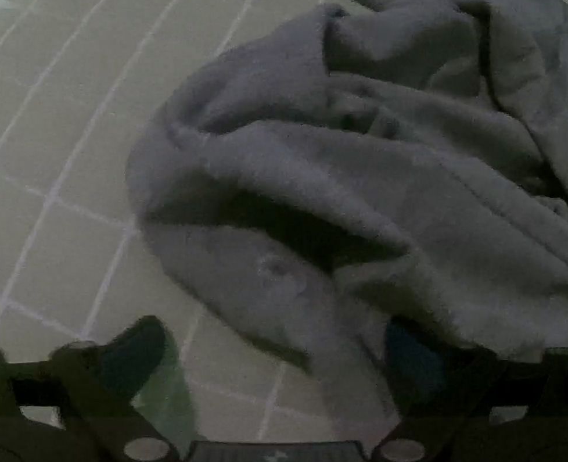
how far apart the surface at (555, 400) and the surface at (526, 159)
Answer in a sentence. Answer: The direct distance between the surface at (555, 400) and the surface at (526, 159) works out to 5.6 in.
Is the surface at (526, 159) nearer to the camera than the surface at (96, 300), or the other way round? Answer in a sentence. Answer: Of the surface at (96, 300) and the surface at (526, 159), the lower depth value goes to the surface at (96, 300).
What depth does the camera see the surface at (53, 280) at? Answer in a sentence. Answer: In this image, the depth of the surface at (53, 280) is roughly 5.6 in.
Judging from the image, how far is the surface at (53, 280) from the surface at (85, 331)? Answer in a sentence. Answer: As the crow flies, the surface at (53, 280) to the surface at (85, 331) is 0.9 in.
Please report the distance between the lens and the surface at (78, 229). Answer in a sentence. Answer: The distance from the camera to the surface at (78, 229) comes out to 6.0 in.
